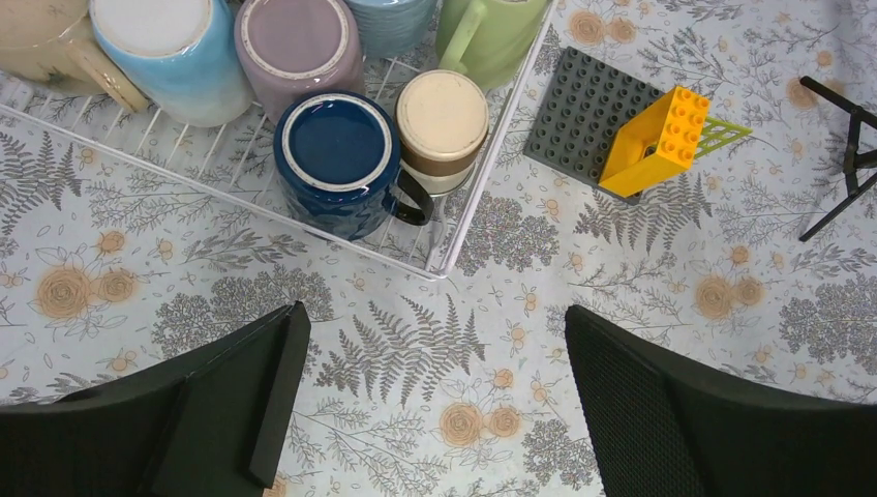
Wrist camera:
If I tell someone standing where the camera is to look right of the pale green mug near (488, 28) to find the cream mug near (53, 56), is that correct advice?
Answer:
no
Which way do you tap the mauve mug near (297, 40), right or left in this view, to close the gap between it and the pale green mug near (488, 28)?
Answer:
right
If you numbered the cream mug near (53, 56) and the mauve mug near (297, 40) from left to right, which would get number 1: the mauve mug near (297, 40) or the cream mug near (53, 56)?
Answer:
the cream mug
